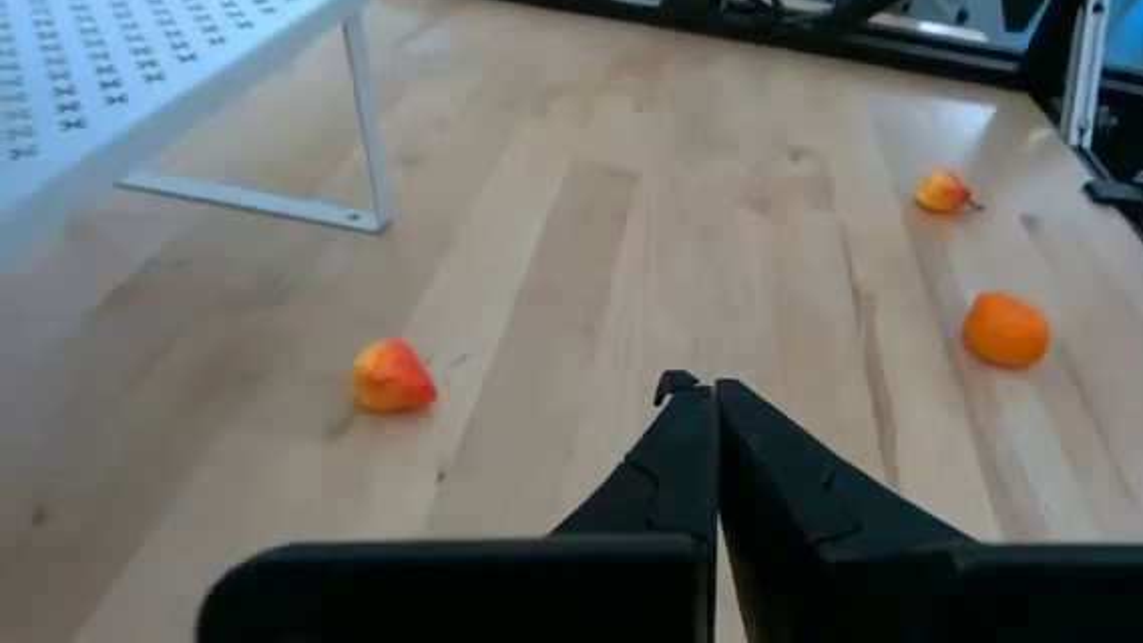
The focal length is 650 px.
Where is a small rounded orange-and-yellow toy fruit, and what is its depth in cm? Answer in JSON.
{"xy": [394, 388], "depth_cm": 27.0}
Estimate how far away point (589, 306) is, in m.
0.347
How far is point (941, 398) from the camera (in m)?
0.329
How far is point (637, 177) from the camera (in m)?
0.448
